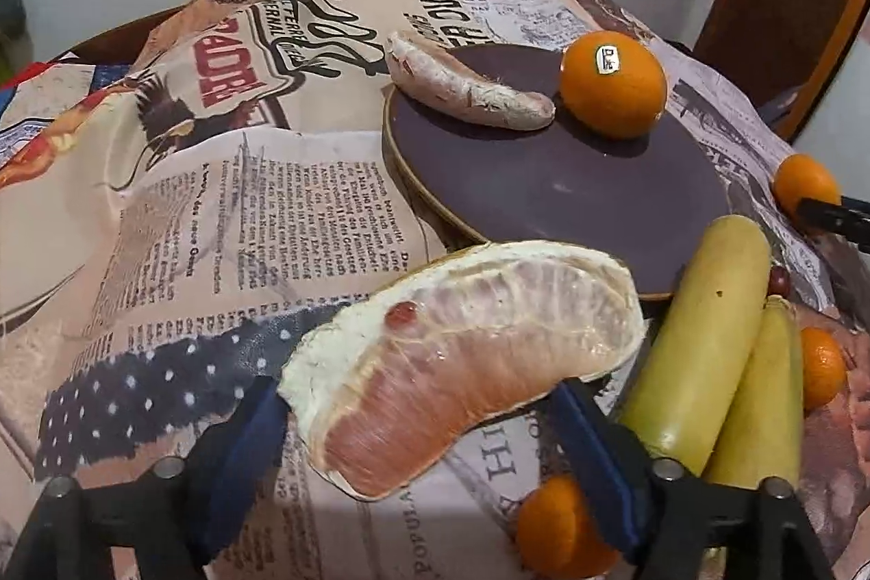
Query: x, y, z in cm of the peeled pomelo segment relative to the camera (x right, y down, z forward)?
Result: (1.6, 1.7, 11.6)
